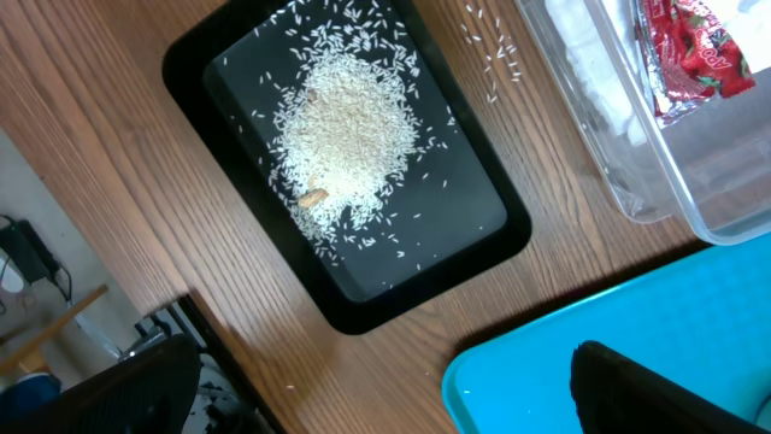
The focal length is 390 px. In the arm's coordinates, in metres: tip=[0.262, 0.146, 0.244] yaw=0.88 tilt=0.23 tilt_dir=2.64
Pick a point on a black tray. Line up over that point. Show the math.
Black tray: at (470, 230)
Where the gripper would land: (399, 191)
Gap right in the picture ≈ 0.063 m
Gap up in the picture ≈ -0.035 m
Picture right, in the arm's axes = (cos(yaw), sin(yaw)) = (cos(0.88), sin(0.88)) = (0.637, 0.771)
Picture up, in the arm's axes = (-sin(yaw), cos(yaw)) = (-0.771, 0.637)
Move = gap right * picture right + gap up * picture up = 0.063 * (0.637, 0.771) + (-0.035) * (-0.771, 0.637) = (0.067, 0.026) m
New position = tip + move = (0.262, 0.146) + (0.067, 0.026) = (0.329, 0.172) m
Length of the move = sqrt(0.067^2 + 0.026^2) = 0.072 m
Already lined up (within 0.02 m)? 0.072 >= 0.02, so no
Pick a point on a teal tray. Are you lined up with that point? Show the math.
Teal tray: at (683, 318)
Where the gripper would land: (399, 191)
Gap right in the picture ≈ 0.261 m
Gap up in the picture ≈ -0.113 m
Picture right, in the arm's axes = (cos(yaw), sin(yaw)) = (cos(0.88), sin(0.88)) = (0.637, 0.771)
Picture up, in the arm's axes = (-sin(yaw), cos(yaw)) = (-0.771, 0.637)
Move = gap right * picture right + gap up * picture up = 0.261 * (0.637, 0.771) + (-0.113) * (-0.771, 0.637) = (0.253, 0.129) m
New position = tip + move = (0.262, 0.146) + (0.253, 0.129) = (0.515, 0.275) m
Length of the move = sqrt(0.253^2 + 0.129^2) = 0.284 m
Lined up (within 0.02 m)? 0.284 >= 0.02, so no
